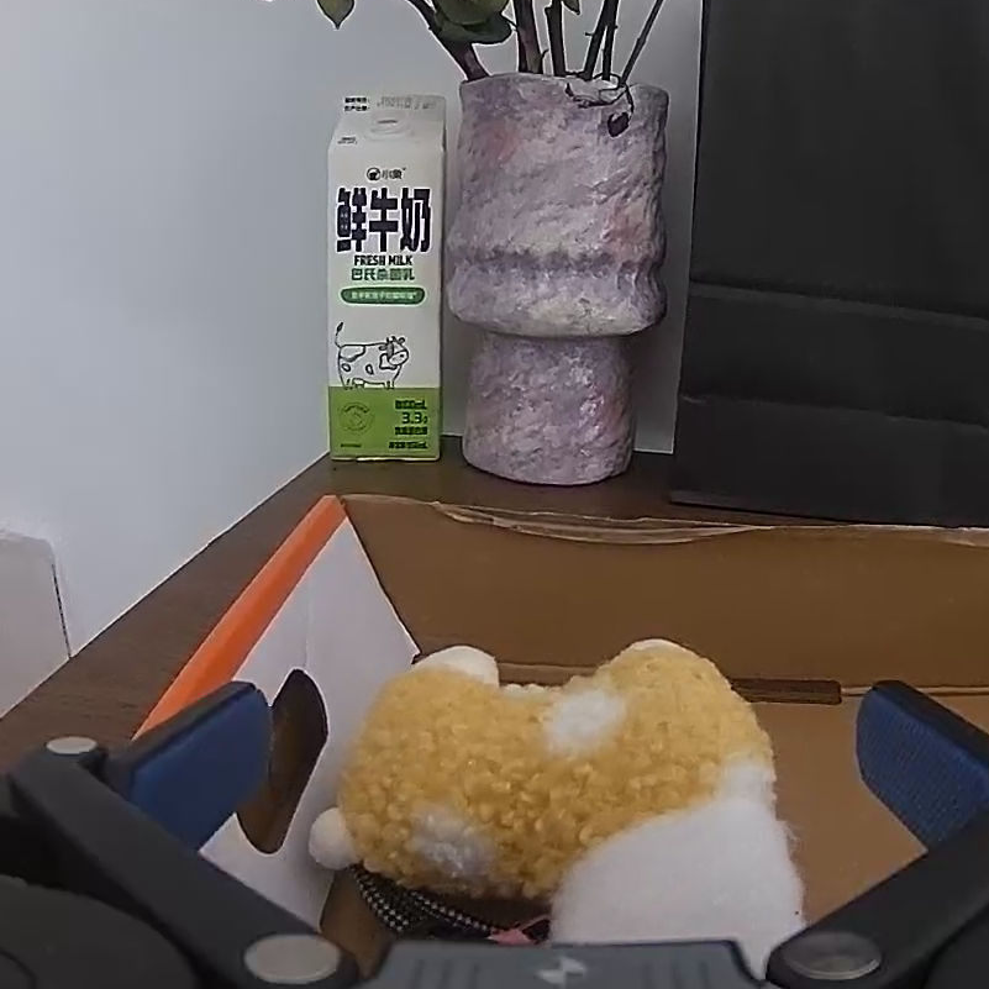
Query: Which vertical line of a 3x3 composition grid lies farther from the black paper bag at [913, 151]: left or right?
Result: left
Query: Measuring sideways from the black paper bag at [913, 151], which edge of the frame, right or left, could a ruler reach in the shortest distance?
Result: right
